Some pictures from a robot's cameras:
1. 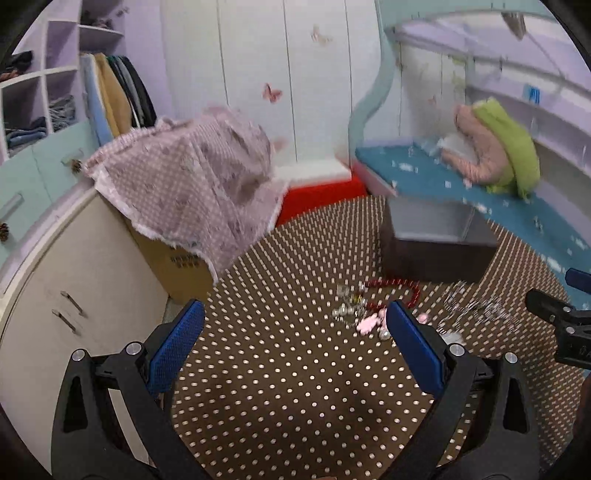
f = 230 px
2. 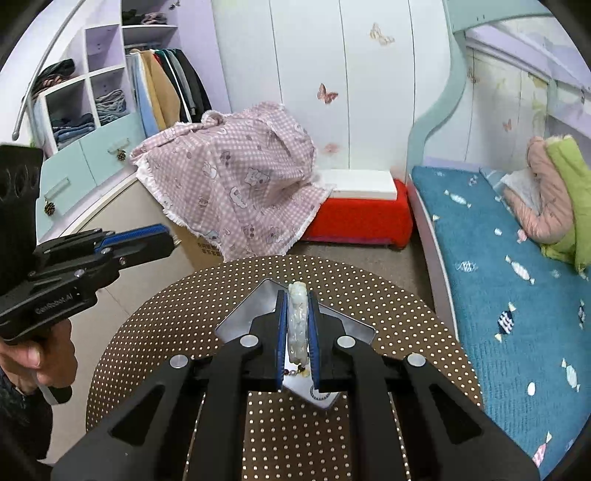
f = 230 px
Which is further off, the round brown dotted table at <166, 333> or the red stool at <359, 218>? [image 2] The red stool.
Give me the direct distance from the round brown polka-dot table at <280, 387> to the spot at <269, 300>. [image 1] Approx. 4.0 inches.
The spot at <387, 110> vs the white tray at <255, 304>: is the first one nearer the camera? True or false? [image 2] False.
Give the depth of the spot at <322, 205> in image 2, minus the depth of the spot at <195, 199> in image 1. 19.7 inches.
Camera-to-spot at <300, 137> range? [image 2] Approx. 41.7 inches.
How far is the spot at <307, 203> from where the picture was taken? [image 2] Approx. 47.4 inches.
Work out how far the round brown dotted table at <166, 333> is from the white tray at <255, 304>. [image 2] Approx. 6.8 inches.
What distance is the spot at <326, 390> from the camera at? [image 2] Approx. 2.6 inches.
